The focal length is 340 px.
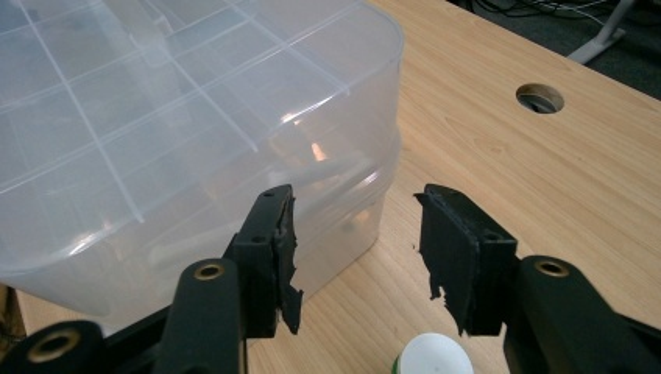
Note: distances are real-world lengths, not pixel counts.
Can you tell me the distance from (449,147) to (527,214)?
9.4 centimetres

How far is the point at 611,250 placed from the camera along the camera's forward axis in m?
0.27

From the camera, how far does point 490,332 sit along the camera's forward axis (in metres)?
0.08

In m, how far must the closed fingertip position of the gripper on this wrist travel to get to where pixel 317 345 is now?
0.17

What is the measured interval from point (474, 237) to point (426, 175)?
10.16 inches

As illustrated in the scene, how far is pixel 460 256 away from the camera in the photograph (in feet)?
0.25

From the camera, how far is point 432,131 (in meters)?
0.35

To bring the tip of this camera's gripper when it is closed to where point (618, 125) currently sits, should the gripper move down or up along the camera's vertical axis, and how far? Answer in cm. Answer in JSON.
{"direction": "up", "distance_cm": 6.9}

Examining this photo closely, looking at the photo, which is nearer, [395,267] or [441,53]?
[395,267]

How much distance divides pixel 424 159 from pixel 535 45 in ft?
0.79

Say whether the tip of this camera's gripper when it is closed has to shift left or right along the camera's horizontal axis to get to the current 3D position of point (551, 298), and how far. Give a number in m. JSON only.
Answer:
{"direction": "right", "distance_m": 0.030}

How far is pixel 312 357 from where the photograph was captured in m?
0.24

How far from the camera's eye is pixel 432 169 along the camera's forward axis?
327 mm

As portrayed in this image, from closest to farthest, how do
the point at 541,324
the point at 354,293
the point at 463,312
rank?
the point at 541,324, the point at 463,312, the point at 354,293

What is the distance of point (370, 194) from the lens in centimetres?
19.8

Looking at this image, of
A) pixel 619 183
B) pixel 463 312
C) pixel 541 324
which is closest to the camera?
pixel 541 324

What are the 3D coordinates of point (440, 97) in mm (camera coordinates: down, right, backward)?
(-101, 124, -380)

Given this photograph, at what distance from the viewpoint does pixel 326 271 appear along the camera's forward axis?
25.7 cm

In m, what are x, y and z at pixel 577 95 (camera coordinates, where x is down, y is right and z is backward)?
(-0.101, 0.273, -0.371)

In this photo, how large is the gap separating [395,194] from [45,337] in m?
0.28

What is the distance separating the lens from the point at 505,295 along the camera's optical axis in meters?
0.07

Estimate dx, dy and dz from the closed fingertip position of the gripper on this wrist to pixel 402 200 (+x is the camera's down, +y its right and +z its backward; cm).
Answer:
(0.6, 5.8, -19.6)

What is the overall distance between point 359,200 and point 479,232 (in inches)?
4.80

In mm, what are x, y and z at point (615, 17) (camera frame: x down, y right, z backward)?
(-648, 1092, -1291)

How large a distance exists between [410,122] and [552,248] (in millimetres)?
176

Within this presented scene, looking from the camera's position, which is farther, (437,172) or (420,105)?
(420,105)

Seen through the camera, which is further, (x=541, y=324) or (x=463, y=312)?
(x=463, y=312)
